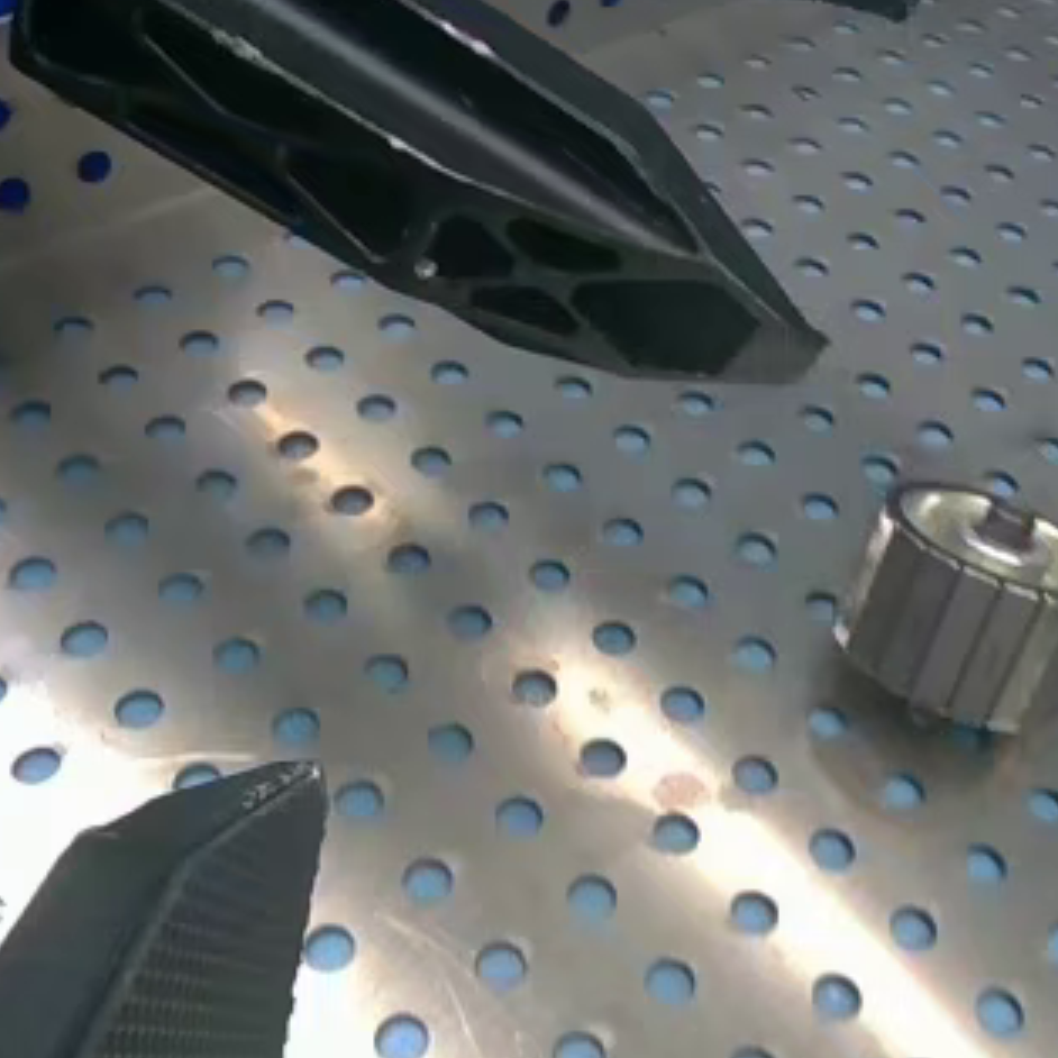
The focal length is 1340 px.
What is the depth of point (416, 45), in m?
0.14
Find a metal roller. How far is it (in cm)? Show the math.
Position in the image: (975, 604)
Edges: (933, 715), (1017, 509)
Span in the image = sqrt((1017 - 933)**2 + (715 - 509)**2) = 222 px
Actual span ~ 3.3 cm
Depth = focal length * actual span / span in the image = 1340 * 3.3 / 222 = 19.9 cm
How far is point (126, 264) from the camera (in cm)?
24.8
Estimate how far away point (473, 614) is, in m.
0.21
